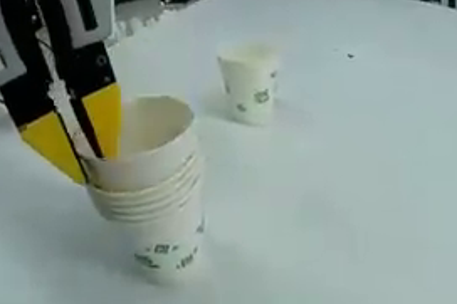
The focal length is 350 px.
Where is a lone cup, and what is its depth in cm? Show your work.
Pixel: (249, 81)
Opposite edges: (224, 84), (276, 84)
Apparent size = 276 - 224 = 52 px
Real size ≈ 5.6 cm
Depth = focal length · real size / apparent size = 350 · 5.6 / 52 = 37.7 cm
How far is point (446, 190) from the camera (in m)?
0.273
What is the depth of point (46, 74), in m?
0.149
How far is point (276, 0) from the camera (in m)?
0.849
